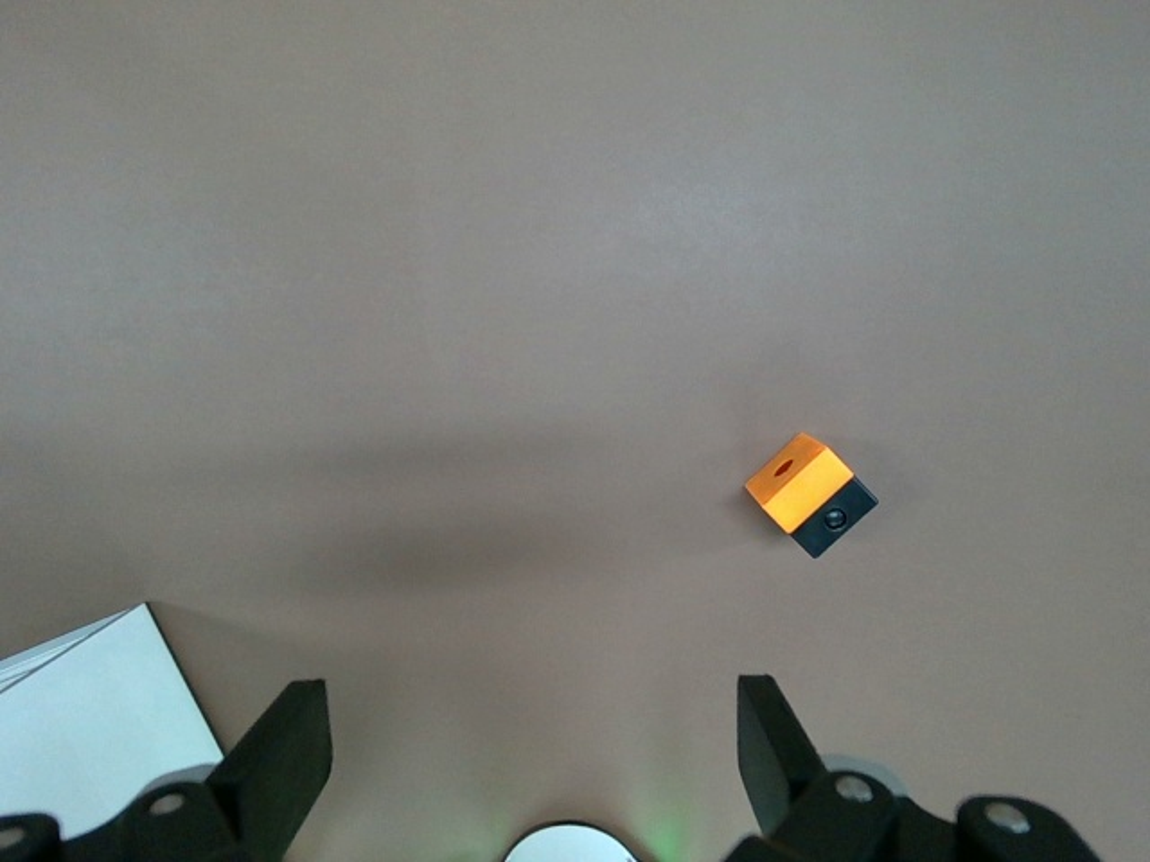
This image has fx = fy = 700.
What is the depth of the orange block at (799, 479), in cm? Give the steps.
Real size ≈ 6.9 cm
Edge pixels: (766, 510), (831, 450)
Size in the image = √((831 - 766)² + (510 - 450)²) = 88 px
Distance = focal length × real size / size in the image = 700 × 6.9 / 88 = 54.9 cm
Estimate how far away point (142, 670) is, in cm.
63.1
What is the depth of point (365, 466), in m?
0.639
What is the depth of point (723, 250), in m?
0.596
